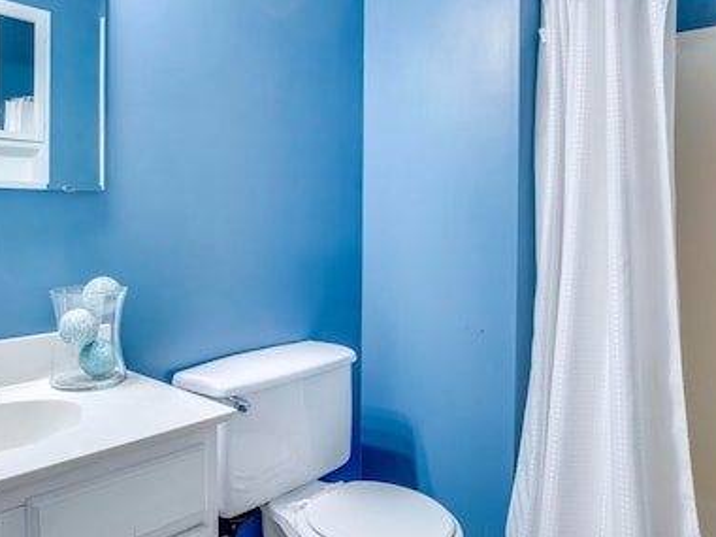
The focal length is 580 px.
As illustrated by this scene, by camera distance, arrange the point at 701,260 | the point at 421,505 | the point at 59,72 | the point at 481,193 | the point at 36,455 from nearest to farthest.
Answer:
the point at 36,455 < the point at 59,72 < the point at 421,505 < the point at 481,193 < the point at 701,260

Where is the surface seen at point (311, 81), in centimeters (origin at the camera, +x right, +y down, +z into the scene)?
(-16, -63, 193)

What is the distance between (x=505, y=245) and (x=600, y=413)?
0.54m

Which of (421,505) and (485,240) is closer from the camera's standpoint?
(421,505)

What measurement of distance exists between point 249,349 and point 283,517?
484 mm

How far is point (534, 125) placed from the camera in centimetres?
181

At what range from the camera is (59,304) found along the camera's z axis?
1282 millimetres

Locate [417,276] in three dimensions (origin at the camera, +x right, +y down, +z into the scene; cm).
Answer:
(20, 2, 203)

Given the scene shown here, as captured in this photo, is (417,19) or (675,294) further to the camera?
(417,19)

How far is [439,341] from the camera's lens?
199 cm

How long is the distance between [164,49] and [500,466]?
1.58 m

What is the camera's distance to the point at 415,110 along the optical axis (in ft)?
6.56

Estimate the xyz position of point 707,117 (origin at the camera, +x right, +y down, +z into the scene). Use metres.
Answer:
(1.24, -0.54, 2.14)

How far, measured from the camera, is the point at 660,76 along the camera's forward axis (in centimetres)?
162

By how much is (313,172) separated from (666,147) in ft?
3.41

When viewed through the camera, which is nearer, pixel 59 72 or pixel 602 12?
pixel 59 72

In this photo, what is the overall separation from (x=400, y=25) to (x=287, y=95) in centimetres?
51

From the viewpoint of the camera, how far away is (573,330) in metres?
1.68

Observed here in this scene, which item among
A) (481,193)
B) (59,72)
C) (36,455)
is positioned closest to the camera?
(36,455)

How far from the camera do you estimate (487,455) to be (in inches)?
74.9

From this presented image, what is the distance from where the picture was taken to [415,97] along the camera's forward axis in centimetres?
199

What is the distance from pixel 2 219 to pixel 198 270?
0.52 meters

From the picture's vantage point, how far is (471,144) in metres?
1.87
